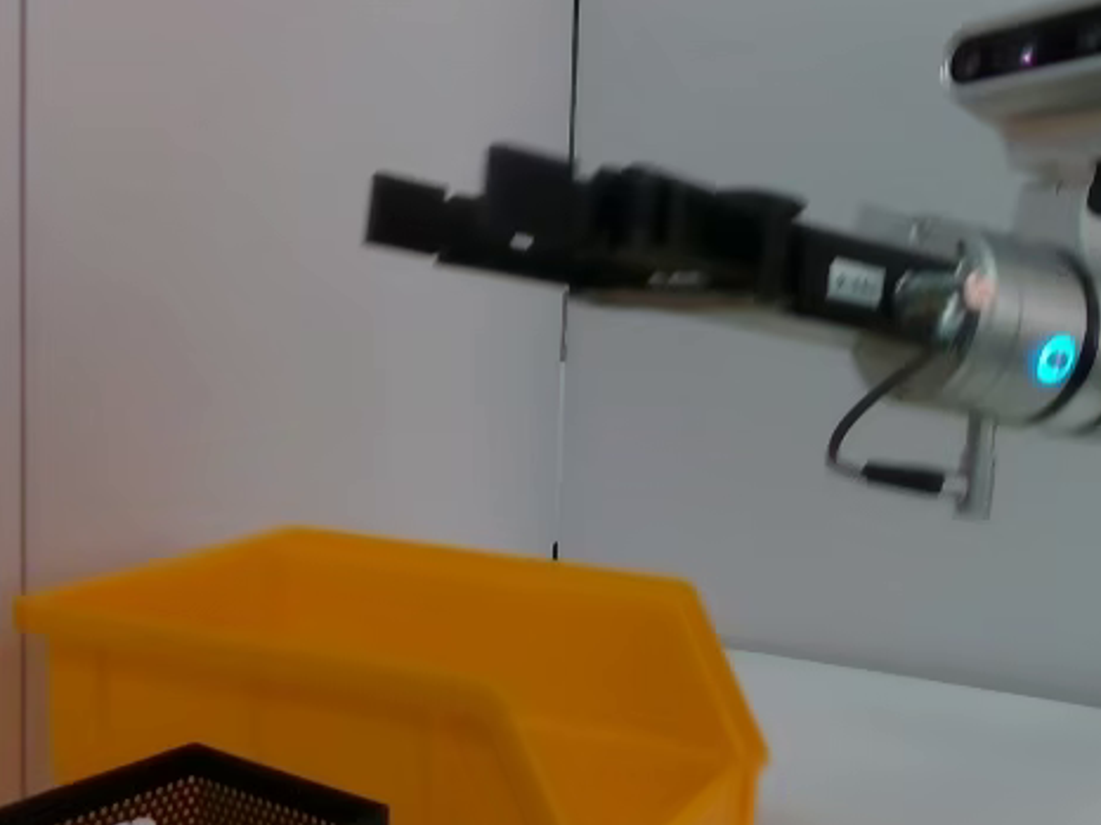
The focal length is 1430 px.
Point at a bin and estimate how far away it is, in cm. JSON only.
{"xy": [402, 710], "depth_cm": 42.2}
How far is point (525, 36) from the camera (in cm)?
83.2
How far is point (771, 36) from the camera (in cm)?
84.7
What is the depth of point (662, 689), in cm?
53.3
